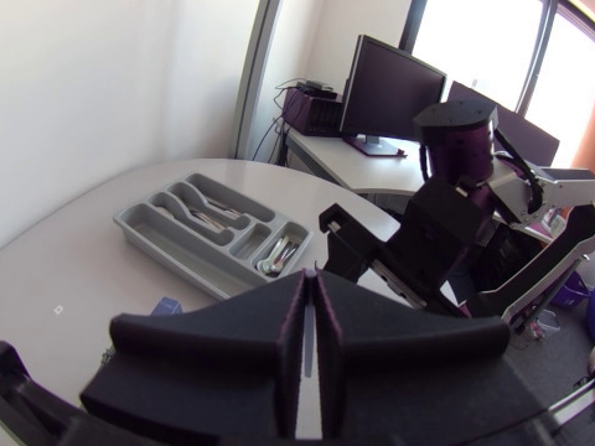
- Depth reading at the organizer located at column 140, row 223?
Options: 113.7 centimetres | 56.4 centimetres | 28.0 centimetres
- 56.4 centimetres
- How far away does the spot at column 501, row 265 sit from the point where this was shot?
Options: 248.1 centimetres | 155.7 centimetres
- 155.7 centimetres
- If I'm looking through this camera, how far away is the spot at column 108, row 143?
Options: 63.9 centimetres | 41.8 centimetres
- 63.9 centimetres
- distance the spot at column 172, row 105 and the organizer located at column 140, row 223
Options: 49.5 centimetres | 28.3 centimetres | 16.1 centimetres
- 49.5 centimetres
